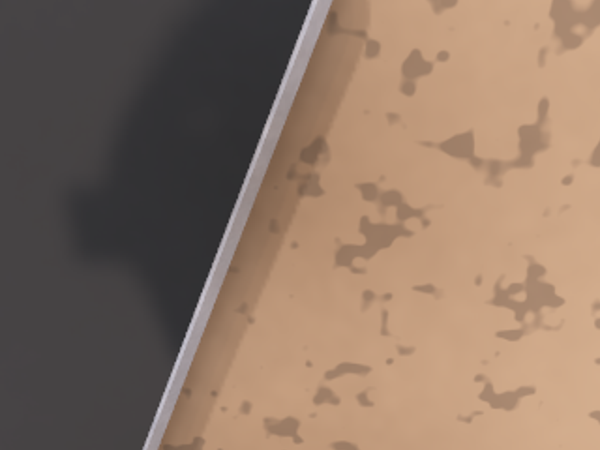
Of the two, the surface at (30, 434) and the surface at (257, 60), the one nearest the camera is the surface at (257, 60).
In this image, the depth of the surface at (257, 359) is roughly 0.12 m.
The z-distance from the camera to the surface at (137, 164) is 0.10 m.
